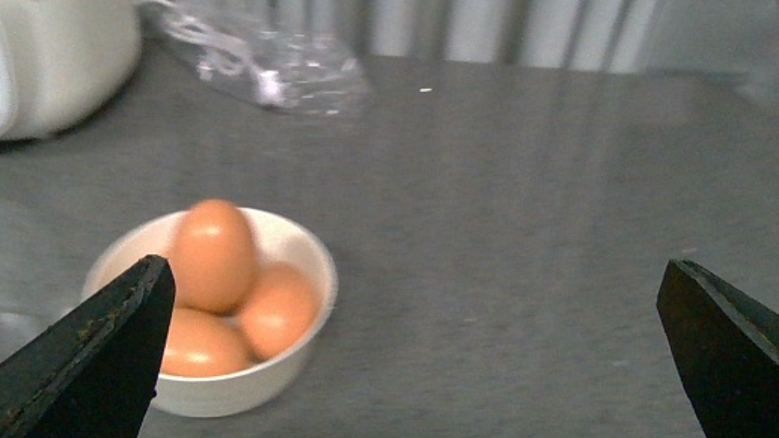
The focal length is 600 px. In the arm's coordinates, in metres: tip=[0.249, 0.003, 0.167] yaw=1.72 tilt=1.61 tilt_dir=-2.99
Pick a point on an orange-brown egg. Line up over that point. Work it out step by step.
Orange-brown egg: pixel (282, 306)
Where the gripper would land: below the picture
Offset right in the picture ≈ -0.043 m
Offset up in the picture ≈ 0.146 m
Picture right, in the arm's axes = (cos(yaw), sin(yaw)) = (cos(1.72), sin(1.72)) = (-0.149, 0.989)
Picture up, in the arm's axes = (-sin(yaw), cos(yaw)) = (-0.989, -0.149)
Move = offset right · picture right + offset up · picture up = -0.043 · (-0.149, 0.989) + 0.146 · (-0.989, -0.149) = (-0.138, -0.064) m
New position = tip + move = (0.249, 0.003) + (-0.138, -0.064) = (0.111, -0.061) m
Length of the move = √((-0.138)² + (-0.064)²) = 0.152 m
Lined up already (within 0.02 m)? 0.152 ≥ 0.02, so no
